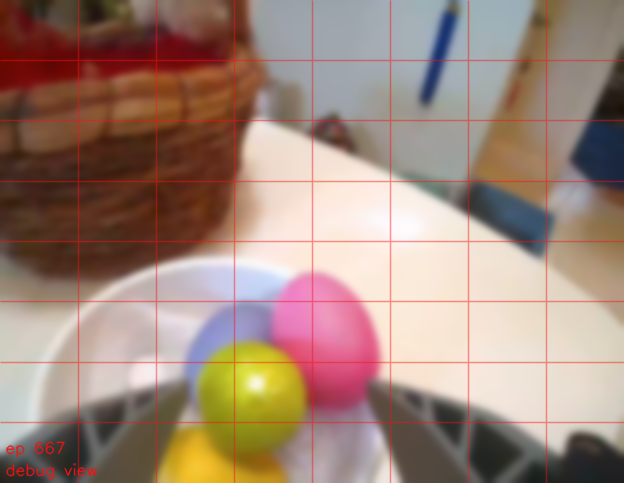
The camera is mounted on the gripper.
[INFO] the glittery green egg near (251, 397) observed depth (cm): 10.5
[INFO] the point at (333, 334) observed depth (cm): 13.2
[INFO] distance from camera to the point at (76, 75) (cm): 30.2
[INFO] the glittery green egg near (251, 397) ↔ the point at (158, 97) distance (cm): 14.9
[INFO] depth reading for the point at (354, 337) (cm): 13.3
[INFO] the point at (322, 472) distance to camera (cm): 12.7
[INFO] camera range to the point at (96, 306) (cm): 15.7
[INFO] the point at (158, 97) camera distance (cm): 17.8
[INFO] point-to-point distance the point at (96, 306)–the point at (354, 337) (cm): 11.4
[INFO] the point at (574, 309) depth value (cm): 28.2
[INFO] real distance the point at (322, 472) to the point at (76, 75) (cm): 35.5
